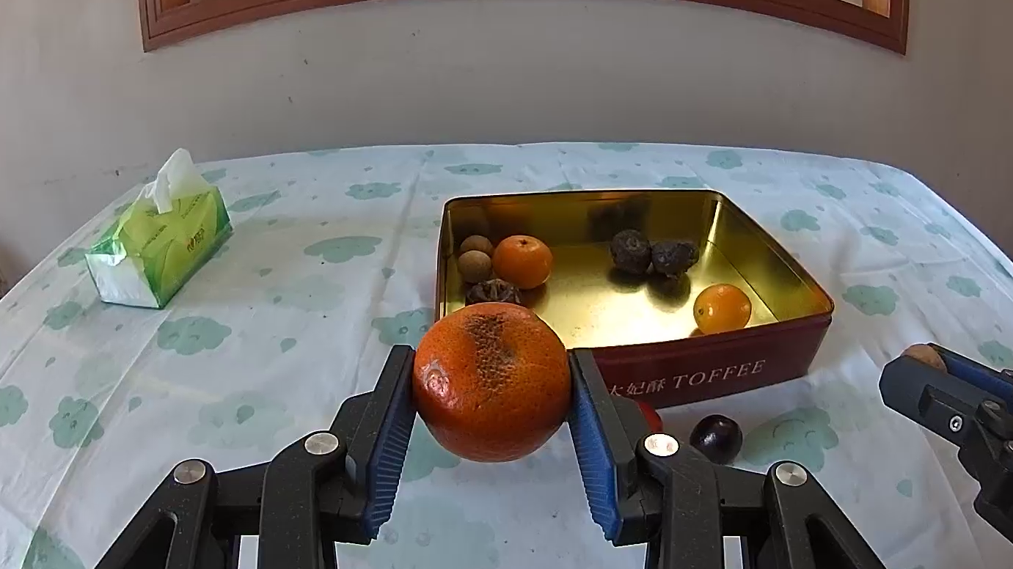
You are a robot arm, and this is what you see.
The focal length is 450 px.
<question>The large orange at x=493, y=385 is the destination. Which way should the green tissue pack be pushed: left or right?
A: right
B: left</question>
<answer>A</answer>
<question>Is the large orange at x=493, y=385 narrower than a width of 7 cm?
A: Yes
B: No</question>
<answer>A</answer>
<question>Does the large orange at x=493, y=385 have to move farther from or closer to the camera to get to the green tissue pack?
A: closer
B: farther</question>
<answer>B</answer>
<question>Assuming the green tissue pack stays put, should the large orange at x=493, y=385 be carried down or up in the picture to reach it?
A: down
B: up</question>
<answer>B</answer>
